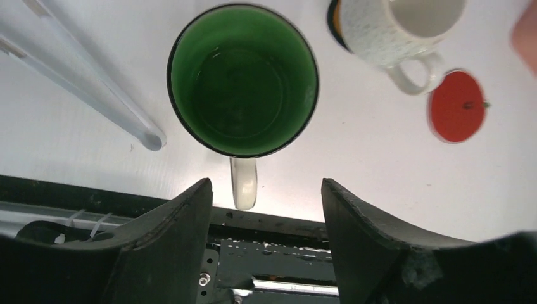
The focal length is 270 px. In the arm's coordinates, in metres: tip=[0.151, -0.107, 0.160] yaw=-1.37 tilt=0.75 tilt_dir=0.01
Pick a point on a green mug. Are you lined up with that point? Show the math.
Green mug: pixel (243, 75)
Where the gripper would land if lowered straight down: (253, 165)
Gap right in the picture ≈ 0.000 m
Gap up in the picture ≈ 0.077 m
Picture right, in the arm's axes = (cos(yaw), sin(yaw)) = (cos(-1.37), sin(-1.37)) = (0.199, -0.980)
Picture up, in the arm's axes = (-sin(yaw), cos(yaw)) = (0.980, 0.199)
Move = gap right * picture right + gap up * picture up = 0.000 * (0.199, -0.980) + 0.077 * (0.980, 0.199) = (0.075, 0.015) m
Goal = tip + move = (0.151, -0.107) + (0.075, 0.015) = (0.226, -0.092) m
Length of the move = sqrt(0.075^2 + 0.015^2) = 0.076 m
Lined up (within 0.02 m)? 0.076 >= 0.02, so no
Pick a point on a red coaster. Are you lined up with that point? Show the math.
Red coaster: pixel (457, 104)
Where the gripper would land if lowered straight down: (253, 165)
Gap right in the picture ≈ 0.263 m
Gap up in the picture ≈ 0.050 m
Picture right, in the arm's axes = (cos(yaw), sin(yaw)) = (cos(-1.37), sin(-1.37)) = (0.199, -0.980)
Picture up, in the arm's axes = (-sin(yaw), cos(yaw)) = (0.980, 0.199)
Move = gap right * picture right + gap up * picture up = 0.263 * (0.199, -0.980) + 0.050 * (0.980, 0.199) = (0.101, -0.248) m
Goal = tip + move = (0.151, -0.107) + (0.101, -0.248) = (0.252, -0.355) m
Length of the move = sqrt(0.101^2 + (-0.248)^2) = 0.268 m
Lined up (within 0.02 m)? 0.268 >= 0.02, so no
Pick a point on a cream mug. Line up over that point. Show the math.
Cream mug: pixel (394, 30)
Where the gripper would land if lowered straight down: (253, 165)
Gap right in the picture ≈ 0.114 m
Gap up in the picture ≈ 0.105 m
Picture right, in the arm's axes = (cos(yaw), sin(yaw)) = (cos(-1.37), sin(-1.37)) = (0.199, -0.980)
Picture up, in the arm's axes = (-sin(yaw), cos(yaw)) = (0.980, 0.199)
Move = gap right * picture right + gap up * picture up = 0.114 * (0.199, -0.980) + 0.105 * (0.980, 0.199) = (0.126, -0.091) m
Goal = tip + move = (0.151, -0.107) + (0.126, -0.091) = (0.277, -0.198) m
Length of the move = sqrt(0.126^2 + (-0.091)^2) = 0.155 m
Lined up to begin with (within 0.02 m)? 0.155 >= 0.02, so no
